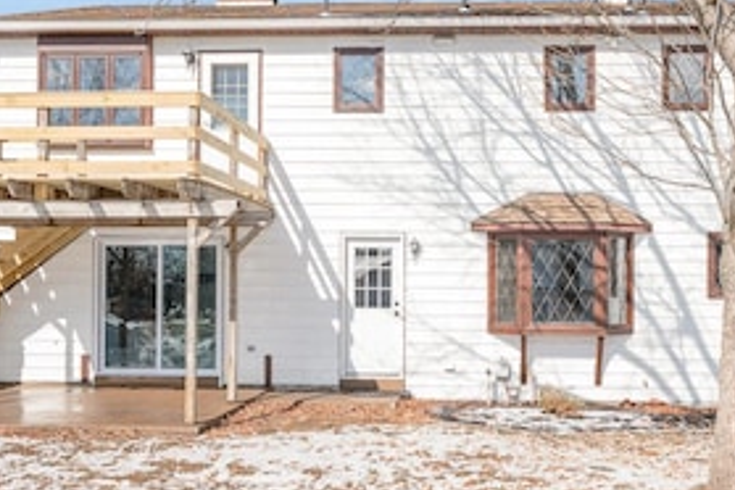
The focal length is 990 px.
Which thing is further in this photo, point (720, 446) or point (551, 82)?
point (551, 82)

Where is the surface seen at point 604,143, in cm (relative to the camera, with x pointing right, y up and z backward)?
(327, 139, -1334)

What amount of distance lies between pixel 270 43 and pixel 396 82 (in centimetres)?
185

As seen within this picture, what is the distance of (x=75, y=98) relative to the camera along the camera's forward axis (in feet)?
34.2

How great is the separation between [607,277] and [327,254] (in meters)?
3.82

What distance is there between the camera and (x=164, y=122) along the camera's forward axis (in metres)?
14.0

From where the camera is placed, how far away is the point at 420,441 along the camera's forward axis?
34.2 ft

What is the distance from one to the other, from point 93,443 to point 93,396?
9.79ft

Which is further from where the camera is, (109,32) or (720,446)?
(109,32)

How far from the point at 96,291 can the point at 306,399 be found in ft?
11.5

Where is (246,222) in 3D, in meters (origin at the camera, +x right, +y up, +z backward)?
(-1.58, 0.32, -13.37)

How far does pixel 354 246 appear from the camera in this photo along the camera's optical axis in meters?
13.9

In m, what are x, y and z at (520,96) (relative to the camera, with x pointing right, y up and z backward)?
(2.12, 2.06, -13.46)

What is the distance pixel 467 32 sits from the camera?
13.4 metres

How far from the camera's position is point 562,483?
27.5ft

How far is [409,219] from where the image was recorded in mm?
13692

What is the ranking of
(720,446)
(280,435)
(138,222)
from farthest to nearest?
(138,222)
(280,435)
(720,446)

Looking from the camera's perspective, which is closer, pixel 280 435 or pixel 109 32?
pixel 280 435

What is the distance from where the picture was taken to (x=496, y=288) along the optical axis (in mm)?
13414

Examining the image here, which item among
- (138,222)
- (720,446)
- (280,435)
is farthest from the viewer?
(138,222)

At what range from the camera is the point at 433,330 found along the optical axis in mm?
13708

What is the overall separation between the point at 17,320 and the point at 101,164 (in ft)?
15.0

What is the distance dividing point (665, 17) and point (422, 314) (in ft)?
16.9
